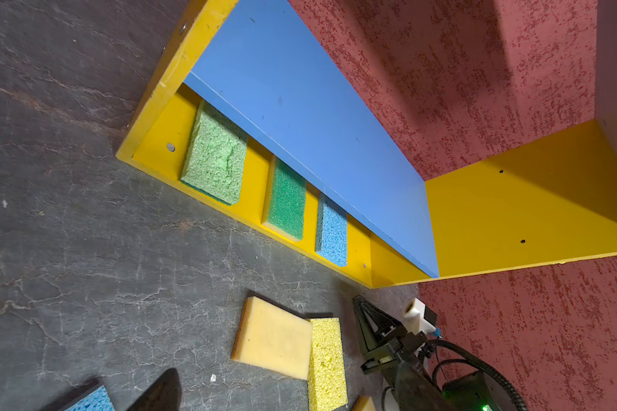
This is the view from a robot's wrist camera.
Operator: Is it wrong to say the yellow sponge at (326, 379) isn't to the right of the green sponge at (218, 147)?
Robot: Yes.
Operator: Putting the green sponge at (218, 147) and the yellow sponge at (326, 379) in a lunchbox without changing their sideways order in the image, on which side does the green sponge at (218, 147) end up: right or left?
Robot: Left.
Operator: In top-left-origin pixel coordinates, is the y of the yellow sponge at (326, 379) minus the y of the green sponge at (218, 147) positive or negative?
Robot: Positive.
